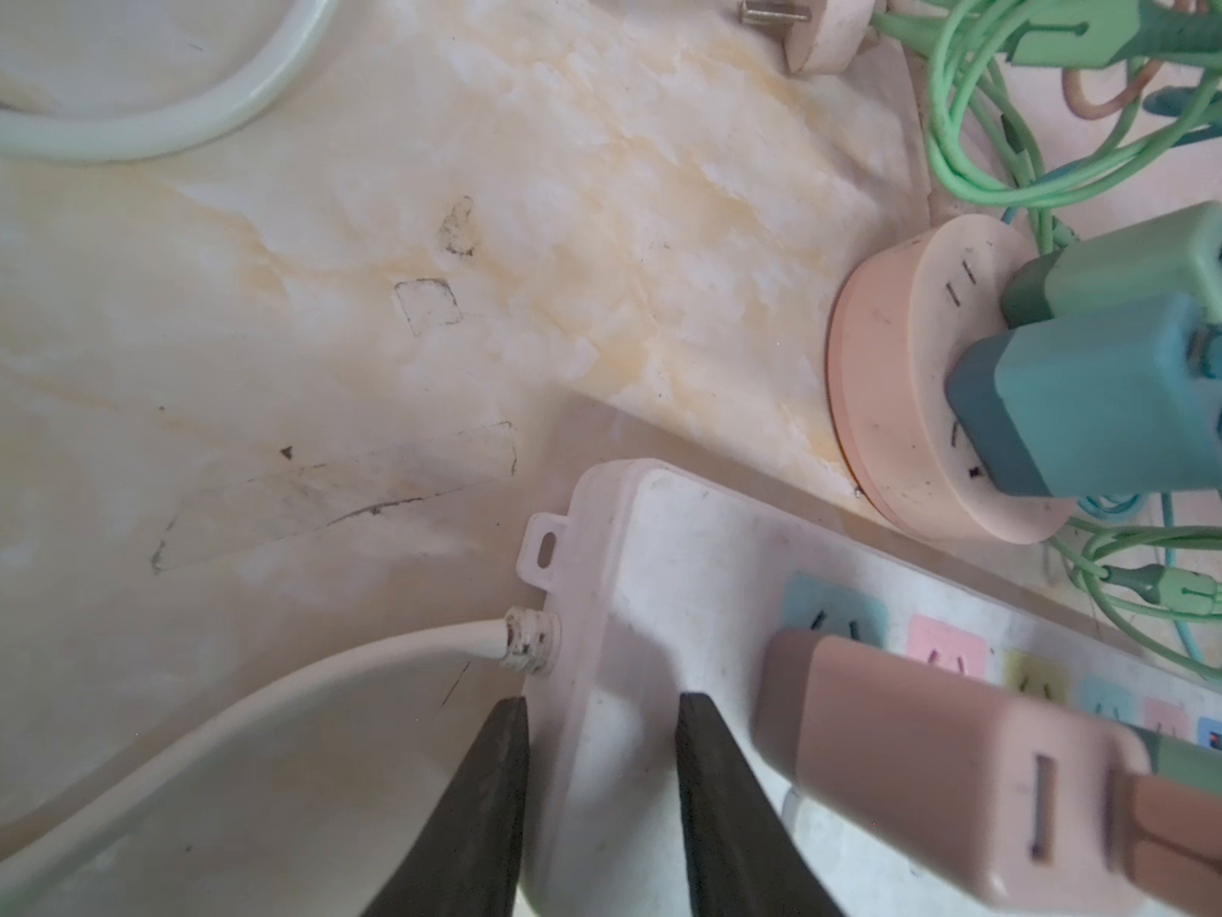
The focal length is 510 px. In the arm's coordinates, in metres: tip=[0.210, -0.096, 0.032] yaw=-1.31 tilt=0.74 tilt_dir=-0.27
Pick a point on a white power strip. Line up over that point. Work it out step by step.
White power strip: pixel (674, 575)
Where the gripper would land: (594, 732)
Error right in the picture ≈ 0.016 m
Error up in the picture ≈ 0.026 m
Picture right, in the arm's axes = (cos(yaw), sin(yaw)) = (cos(-1.31), sin(-1.31)) = (0.258, -0.966)
Picture up, in the arm's axes = (-sin(yaw), cos(yaw)) = (0.966, 0.258)
Move = error right × picture right + error up × picture up = 0.016 × (0.258, -0.966) + 0.026 × (0.966, 0.258) = (0.029, -0.009) m
Goal = tip + move = (0.210, -0.096) + (0.029, -0.009) = (0.239, -0.105) m
Distance to move = √(0.029² + (-0.009)²) = 0.030 m
Lined up before the move (within 0.02 m)? 0.030 ≥ 0.02, so no
